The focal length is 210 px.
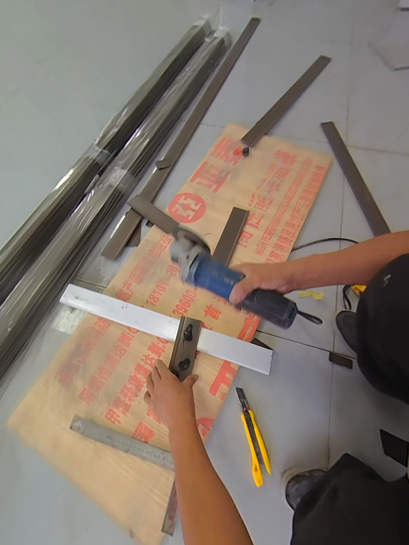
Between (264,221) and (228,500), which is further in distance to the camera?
(264,221)

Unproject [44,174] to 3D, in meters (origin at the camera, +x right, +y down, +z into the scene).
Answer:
(-0.783, -0.477, 1.023)

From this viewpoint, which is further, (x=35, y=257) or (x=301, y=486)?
(x=35, y=257)

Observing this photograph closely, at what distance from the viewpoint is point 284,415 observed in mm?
511

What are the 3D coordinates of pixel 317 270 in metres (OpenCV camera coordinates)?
(0.191, -0.004, 0.353)

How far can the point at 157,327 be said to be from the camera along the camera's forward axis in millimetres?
575

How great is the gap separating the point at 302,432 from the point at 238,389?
176mm

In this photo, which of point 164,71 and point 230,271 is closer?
point 230,271

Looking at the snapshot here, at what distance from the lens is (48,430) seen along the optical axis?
50.7 centimetres

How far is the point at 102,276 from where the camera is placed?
66.8 cm

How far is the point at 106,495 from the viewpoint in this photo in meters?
0.451

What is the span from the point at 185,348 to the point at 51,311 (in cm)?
41.6

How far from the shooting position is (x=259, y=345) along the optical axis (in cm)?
54.5

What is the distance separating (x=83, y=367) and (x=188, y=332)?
0.296 m

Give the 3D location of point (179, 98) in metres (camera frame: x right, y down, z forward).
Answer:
(-0.138, -0.972, 1.168)

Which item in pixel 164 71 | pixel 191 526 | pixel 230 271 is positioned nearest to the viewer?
pixel 191 526

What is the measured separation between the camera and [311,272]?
35.8cm

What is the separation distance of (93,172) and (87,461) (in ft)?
2.965

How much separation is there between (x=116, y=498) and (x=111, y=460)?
68mm

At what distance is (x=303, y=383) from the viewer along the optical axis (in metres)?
0.526

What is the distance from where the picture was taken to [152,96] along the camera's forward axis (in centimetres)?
115.8

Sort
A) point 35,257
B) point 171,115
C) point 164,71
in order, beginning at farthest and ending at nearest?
point 171,115, point 164,71, point 35,257

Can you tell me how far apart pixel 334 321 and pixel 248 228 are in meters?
0.374
